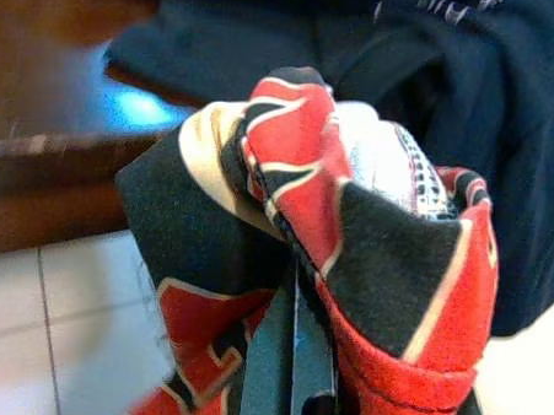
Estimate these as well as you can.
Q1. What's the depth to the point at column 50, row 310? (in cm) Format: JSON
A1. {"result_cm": 88}

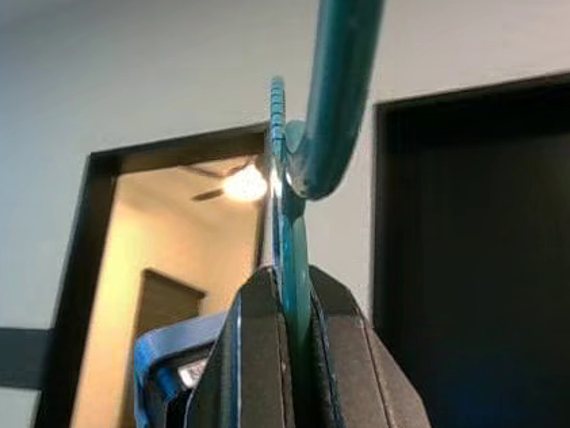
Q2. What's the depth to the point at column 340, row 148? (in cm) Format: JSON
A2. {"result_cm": 7}

